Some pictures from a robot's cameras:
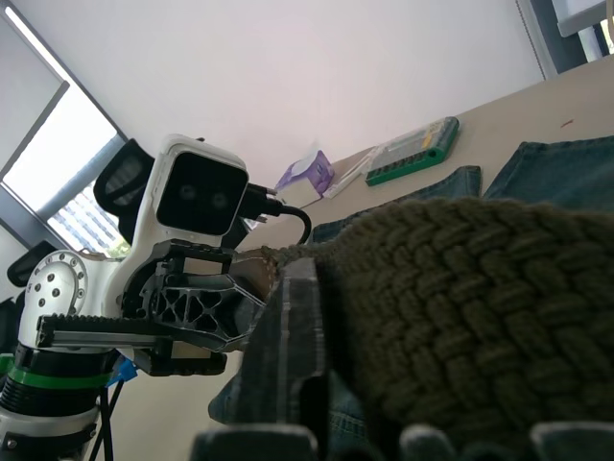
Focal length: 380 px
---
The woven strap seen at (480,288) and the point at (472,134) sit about 21.9 in from each other.
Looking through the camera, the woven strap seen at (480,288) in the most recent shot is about 2.6 in away.
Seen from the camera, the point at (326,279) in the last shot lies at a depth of 3.8 in.
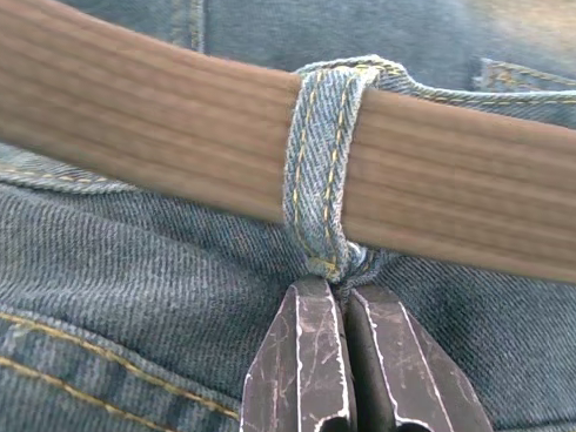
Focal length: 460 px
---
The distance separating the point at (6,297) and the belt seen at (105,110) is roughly 1.6 in.
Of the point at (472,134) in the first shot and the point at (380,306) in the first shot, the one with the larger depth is the point at (472,134) in the first shot.
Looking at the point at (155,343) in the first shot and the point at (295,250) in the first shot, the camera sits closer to the point at (295,250) in the first shot.
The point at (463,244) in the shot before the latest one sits 2.8 in from the camera.
